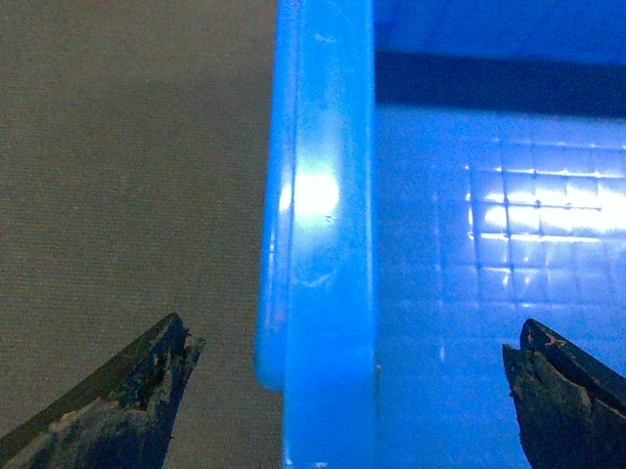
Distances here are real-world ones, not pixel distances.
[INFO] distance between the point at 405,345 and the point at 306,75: 17.6 cm
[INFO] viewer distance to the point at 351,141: 7.5 cm
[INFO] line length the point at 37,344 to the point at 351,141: 22.2 cm
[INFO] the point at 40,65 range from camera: 26.0 cm
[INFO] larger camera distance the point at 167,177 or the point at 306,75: the point at 167,177
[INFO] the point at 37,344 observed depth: 21.2 cm
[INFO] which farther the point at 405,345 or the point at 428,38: the point at 428,38
